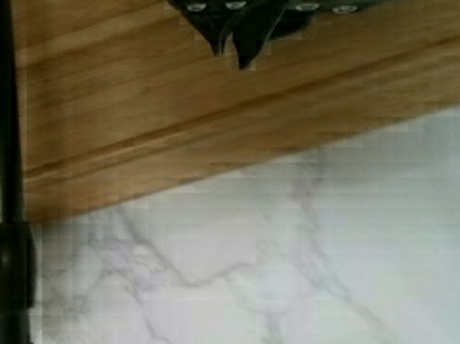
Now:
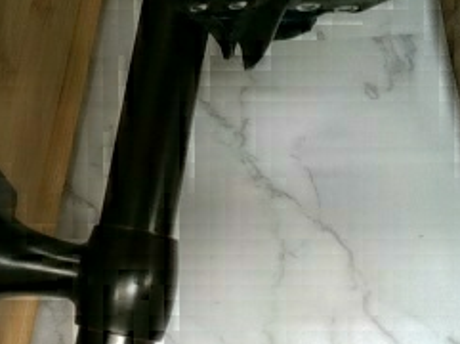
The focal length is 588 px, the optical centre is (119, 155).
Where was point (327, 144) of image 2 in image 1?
out of view
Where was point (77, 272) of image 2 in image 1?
moved
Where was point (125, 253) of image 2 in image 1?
moved
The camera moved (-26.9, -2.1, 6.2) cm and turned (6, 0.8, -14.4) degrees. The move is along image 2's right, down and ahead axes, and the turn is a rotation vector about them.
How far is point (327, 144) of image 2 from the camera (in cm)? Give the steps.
In image 1: out of view, so can't triangulate
Depth by eye ≈ 24.6 cm
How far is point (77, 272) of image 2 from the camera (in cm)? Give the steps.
In image 1: it moved, so can't triangulate
Depth by eye ≈ 13.9 cm
